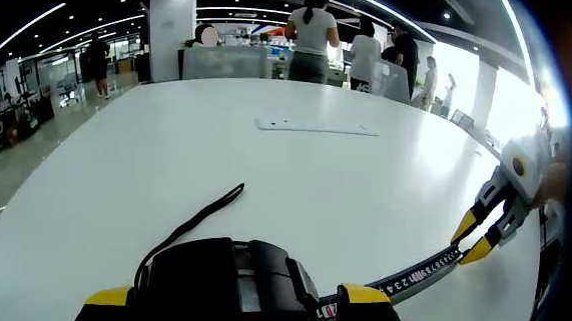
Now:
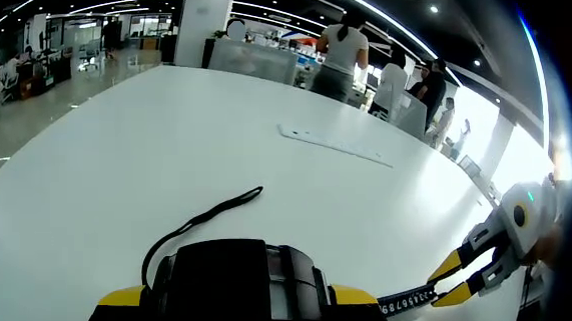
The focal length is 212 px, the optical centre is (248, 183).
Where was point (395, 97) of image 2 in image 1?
[372, 67]
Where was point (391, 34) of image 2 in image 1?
[357, 7]
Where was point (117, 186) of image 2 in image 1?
[107, 211]
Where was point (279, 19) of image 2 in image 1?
[246, 16]
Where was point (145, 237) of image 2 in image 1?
[138, 254]
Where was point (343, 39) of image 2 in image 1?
[309, 21]
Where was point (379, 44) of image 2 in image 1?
[347, 19]
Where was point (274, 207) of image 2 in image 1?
[261, 201]
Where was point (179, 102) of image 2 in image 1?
[157, 118]
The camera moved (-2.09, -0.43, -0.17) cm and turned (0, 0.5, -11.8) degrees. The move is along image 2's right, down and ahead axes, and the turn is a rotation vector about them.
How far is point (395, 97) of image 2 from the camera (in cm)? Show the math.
Match in image 1: (372, 67)
Lens distortion: too large to triangulate
Depth ≈ 104.2 cm
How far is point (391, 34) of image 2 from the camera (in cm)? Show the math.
Match in image 1: (357, 7)
Lens distortion: too large to triangulate
Depth ≈ 357.9 cm
